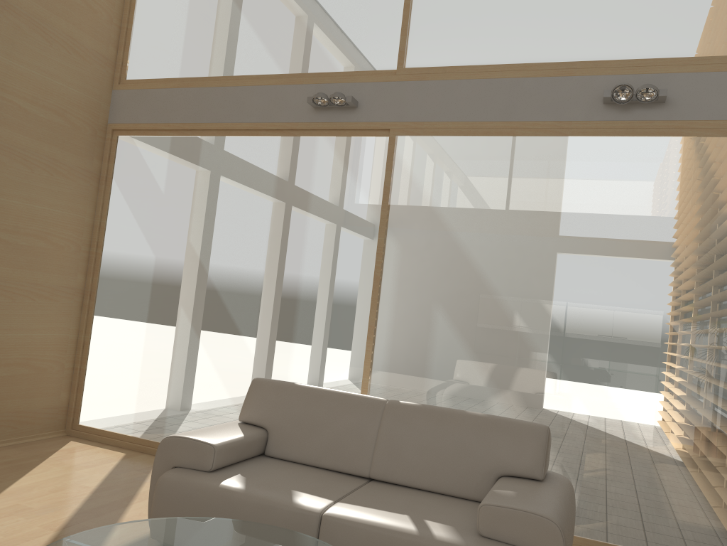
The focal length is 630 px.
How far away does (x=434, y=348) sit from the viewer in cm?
428

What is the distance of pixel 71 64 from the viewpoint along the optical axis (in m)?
5.10

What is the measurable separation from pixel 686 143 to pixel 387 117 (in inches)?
77.2

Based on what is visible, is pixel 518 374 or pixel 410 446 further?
pixel 518 374

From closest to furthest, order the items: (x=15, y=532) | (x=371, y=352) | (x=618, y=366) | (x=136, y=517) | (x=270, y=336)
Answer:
(x=15, y=532) → (x=136, y=517) → (x=618, y=366) → (x=371, y=352) → (x=270, y=336)

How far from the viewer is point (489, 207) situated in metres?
4.24

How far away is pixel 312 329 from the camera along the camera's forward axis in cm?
465

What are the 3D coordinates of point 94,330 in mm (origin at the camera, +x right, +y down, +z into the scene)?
(-2302, 488, 5379)

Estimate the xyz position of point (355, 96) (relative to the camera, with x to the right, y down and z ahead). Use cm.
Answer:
(-6, -131, 468)

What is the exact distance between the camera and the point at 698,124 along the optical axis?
151 inches

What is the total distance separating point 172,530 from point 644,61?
3.76 meters

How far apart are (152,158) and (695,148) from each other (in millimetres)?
4092

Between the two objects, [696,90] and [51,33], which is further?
[51,33]

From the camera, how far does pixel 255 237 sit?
490 centimetres

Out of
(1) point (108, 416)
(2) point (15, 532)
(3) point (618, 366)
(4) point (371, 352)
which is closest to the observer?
(2) point (15, 532)

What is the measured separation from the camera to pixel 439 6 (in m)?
4.51

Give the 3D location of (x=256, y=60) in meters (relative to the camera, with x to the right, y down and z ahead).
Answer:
(-0.86, -1.71, 5.05)

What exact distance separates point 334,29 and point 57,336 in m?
3.34

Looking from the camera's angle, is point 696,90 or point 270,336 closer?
point 696,90

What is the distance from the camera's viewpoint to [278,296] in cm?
478

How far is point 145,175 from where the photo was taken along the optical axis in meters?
5.34

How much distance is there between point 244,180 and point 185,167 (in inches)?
23.1

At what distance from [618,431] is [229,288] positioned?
2.95 metres
